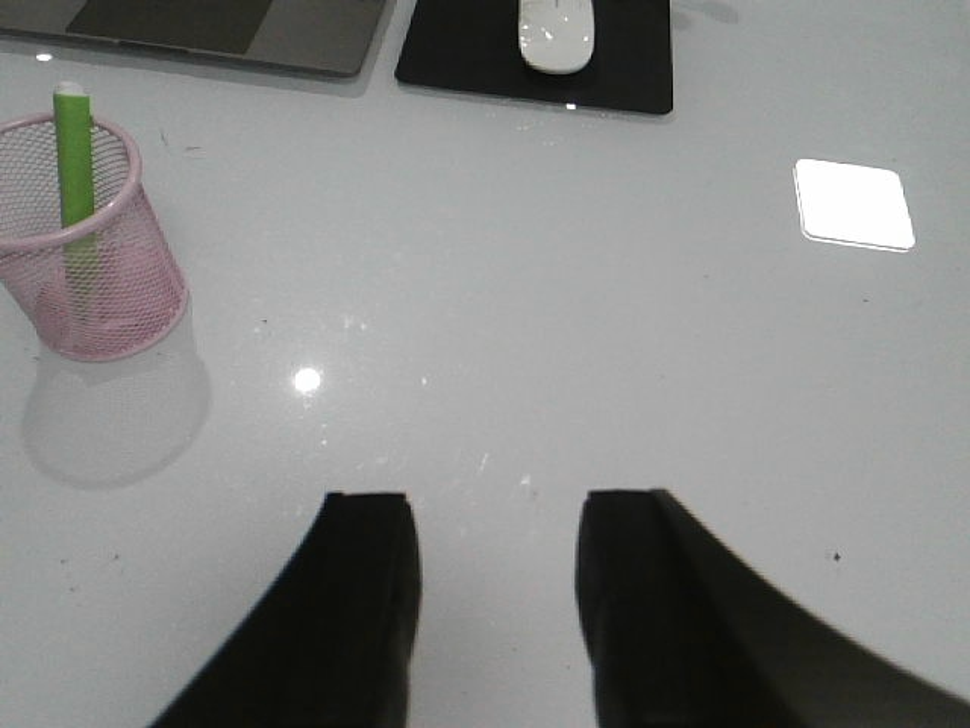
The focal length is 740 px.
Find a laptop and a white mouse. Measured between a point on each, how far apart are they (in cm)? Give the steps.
Laptop: at (314, 37), depth ≈ 57.2 cm
White mouse: at (553, 26), depth ≈ 57.2 cm
Difference in the image plane ≈ 18.2 cm
Depth difference = 57.2 - 57.2 = 0.0 cm
Total distance = sqrt(difference in the image plane^2 + depth difference^2) = sqrt(18.2^2 + 0.0^2) = 18.2 cm
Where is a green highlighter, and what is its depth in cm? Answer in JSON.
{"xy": [71, 105], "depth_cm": 35.7}
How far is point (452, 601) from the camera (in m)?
0.347
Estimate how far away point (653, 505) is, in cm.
10.9
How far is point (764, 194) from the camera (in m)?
0.514
